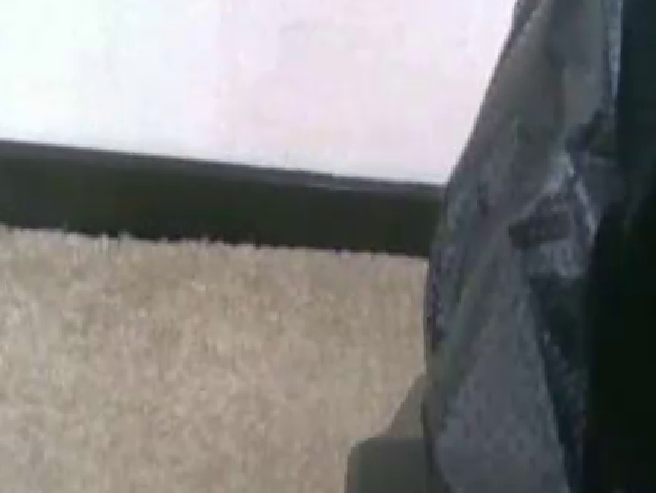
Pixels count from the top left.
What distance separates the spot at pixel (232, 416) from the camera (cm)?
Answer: 50.2 centimetres
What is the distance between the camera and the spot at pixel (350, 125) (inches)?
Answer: 21.3 inches
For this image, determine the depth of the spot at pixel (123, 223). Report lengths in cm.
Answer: 56.5 centimetres
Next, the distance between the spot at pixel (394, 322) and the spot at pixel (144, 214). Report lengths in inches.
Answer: 7.7 inches
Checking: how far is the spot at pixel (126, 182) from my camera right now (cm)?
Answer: 54.8 centimetres
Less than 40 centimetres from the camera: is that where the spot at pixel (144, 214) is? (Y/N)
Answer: N
